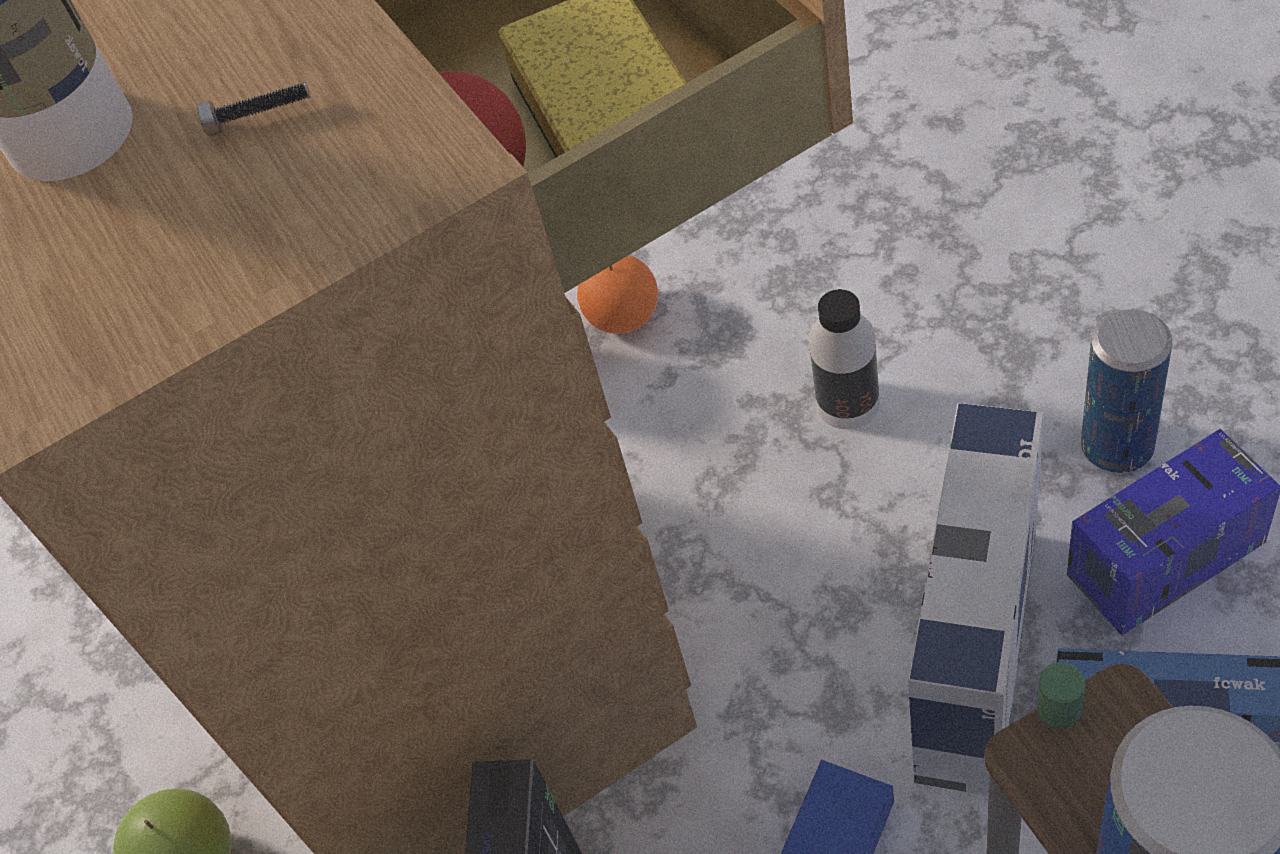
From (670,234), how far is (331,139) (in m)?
0.707

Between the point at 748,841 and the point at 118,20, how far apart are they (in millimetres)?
648

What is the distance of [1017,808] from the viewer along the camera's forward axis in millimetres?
813

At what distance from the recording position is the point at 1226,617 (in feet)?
3.769

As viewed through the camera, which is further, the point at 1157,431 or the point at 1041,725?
the point at 1157,431

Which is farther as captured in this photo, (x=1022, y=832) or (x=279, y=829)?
(x=279, y=829)

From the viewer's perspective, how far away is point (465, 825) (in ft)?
3.520

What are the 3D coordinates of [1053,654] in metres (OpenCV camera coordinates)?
(0.285, 0.157, 1.153)

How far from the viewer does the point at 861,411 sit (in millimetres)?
1269

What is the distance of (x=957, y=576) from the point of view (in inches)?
40.29

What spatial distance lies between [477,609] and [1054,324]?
60.2 centimetres

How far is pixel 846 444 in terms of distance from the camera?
4.192 feet

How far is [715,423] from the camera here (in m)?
1.308

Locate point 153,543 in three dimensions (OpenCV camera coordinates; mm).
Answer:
(-214, 51, 736)

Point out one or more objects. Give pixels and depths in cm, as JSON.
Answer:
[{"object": "box", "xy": [1171, 530], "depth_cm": 110.9}, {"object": "bottle", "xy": [844, 362], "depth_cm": 121.6}]

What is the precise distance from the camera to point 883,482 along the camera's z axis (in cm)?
125.3

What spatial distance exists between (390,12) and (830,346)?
42.8 cm

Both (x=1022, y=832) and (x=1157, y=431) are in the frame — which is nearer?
(x=1022, y=832)
